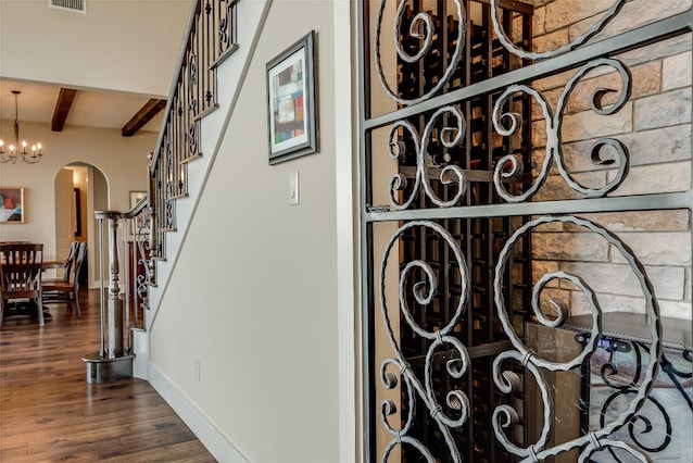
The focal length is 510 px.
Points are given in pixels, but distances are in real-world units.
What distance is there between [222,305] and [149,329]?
1.52 meters

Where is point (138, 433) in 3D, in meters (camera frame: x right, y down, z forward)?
(-1.10, 1.07, 2.68)

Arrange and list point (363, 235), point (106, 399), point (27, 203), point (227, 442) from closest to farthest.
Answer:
point (363, 235) → point (227, 442) → point (106, 399) → point (27, 203)

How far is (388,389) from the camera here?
1328mm

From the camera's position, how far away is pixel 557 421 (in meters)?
1.39

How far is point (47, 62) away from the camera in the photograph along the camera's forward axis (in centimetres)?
474

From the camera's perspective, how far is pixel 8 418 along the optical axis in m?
2.89

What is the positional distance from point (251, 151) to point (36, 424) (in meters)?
2.08

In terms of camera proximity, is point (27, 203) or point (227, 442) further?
point (27, 203)

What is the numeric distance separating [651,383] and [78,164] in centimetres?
1099

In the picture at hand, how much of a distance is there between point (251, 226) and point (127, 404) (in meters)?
1.82

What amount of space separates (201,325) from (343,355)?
1.49 metres

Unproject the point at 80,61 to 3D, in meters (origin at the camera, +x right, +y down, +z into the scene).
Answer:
(-2.57, -1.64, 4.90)

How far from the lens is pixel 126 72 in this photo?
513 cm

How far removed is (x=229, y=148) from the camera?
225 centimetres

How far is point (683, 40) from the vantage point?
1.30 meters

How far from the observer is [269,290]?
6.22 ft

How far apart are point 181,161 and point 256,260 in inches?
43.6

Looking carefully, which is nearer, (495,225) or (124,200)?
(495,225)

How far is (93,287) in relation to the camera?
9493 mm

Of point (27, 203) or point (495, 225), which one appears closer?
point (495, 225)

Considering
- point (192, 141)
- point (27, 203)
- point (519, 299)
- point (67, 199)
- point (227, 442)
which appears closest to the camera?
point (519, 299)

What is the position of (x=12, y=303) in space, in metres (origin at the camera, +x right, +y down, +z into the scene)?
(-4.60, 0.99, 6.98)
